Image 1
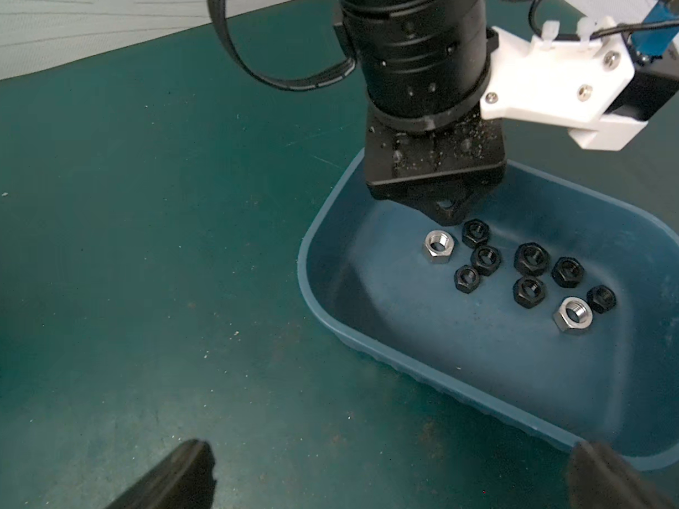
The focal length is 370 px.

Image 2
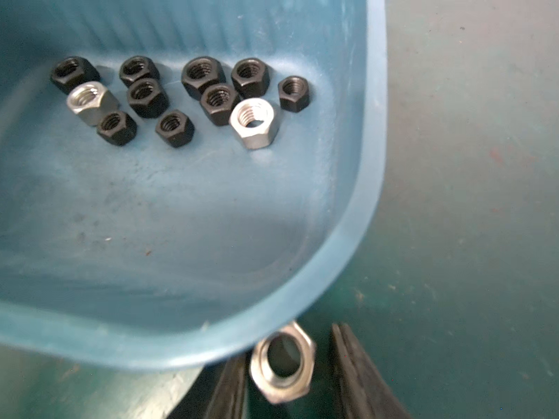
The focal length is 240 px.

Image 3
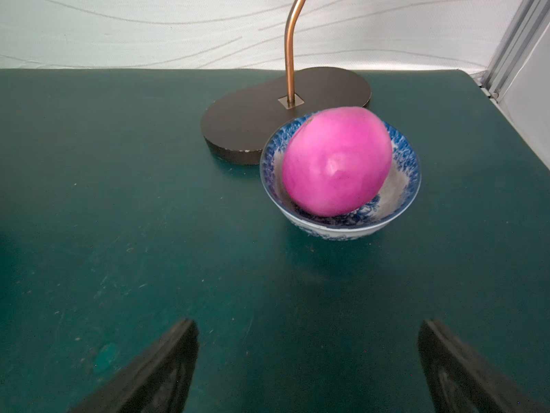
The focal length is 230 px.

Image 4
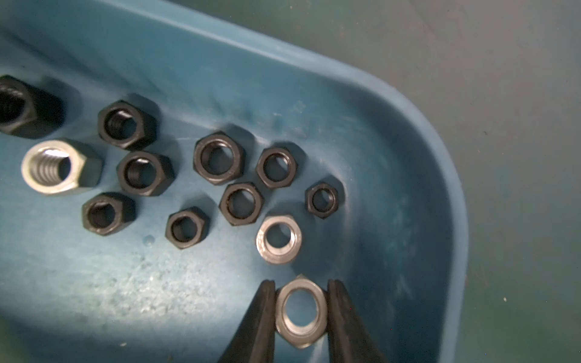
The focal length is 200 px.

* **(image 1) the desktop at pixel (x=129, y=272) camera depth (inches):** 13
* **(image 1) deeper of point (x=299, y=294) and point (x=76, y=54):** point (x=76, y=54)
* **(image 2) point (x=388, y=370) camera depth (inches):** 4
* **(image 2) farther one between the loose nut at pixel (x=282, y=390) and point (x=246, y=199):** point (x=246, y=199)
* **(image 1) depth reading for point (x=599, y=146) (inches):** 7
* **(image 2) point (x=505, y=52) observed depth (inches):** 6
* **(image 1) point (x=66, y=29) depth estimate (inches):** 18
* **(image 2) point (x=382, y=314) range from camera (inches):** 4
